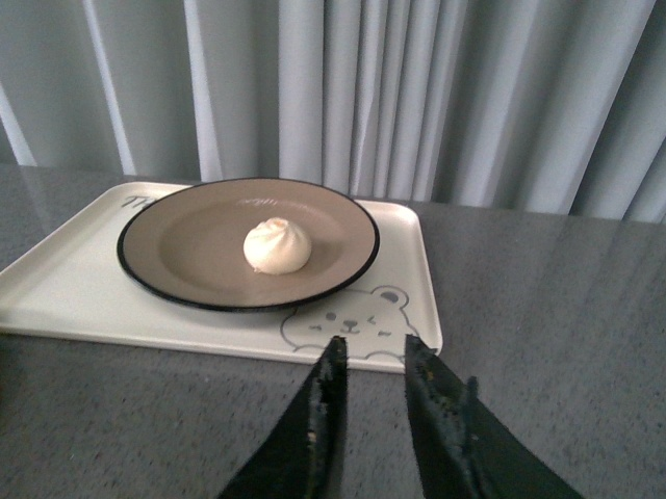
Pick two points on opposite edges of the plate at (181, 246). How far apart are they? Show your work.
Physical size ≈ 22.1 cm
Opposite edges: (118, 244), (378, 244)
Apparent size = 378 − 118 = 260 px
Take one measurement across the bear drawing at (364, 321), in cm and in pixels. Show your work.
Physical size ≈ 10.5 cm
Opposite edges: (287, 317), (410, 324)
Apparent size = √((410 − 287)² + (324 − 317)²) = 123 px
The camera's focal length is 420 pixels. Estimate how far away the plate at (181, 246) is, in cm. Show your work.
Depth = focal length × physical size / apparent size = 420 × 22.1 / 260 = 35.7 cm
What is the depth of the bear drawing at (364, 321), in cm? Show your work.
Depth = focal length × physical size / apparent size = 420 × 10.5 / 123 = 35.9 cm
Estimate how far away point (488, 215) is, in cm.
56.0
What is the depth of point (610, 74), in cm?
46.2
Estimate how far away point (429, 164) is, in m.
0.547
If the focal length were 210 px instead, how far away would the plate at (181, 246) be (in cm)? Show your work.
Depth = focal length × physical size / apparent size = 210 × 22.1 / 260 = 17.9 cm
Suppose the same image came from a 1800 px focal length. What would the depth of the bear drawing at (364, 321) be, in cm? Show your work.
Depth = focal length × physical size / apparent size = 1800 × 10.5 / 123 = 153.7 cm
